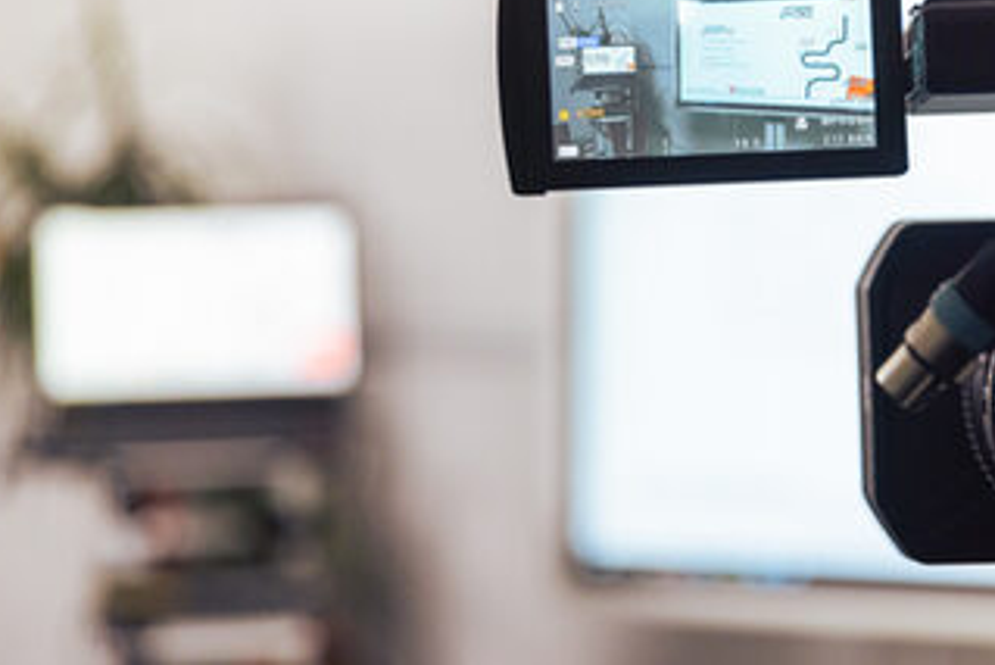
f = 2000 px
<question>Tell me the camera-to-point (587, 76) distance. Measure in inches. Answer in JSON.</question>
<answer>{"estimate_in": 18.2}</answer>
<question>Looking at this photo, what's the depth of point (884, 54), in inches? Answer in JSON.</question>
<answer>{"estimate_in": 18.0}</answer>
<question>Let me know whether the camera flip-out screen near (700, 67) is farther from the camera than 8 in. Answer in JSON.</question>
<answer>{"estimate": true}</answer>
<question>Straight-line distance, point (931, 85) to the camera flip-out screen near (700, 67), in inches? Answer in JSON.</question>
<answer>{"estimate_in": 2.3}</answer>
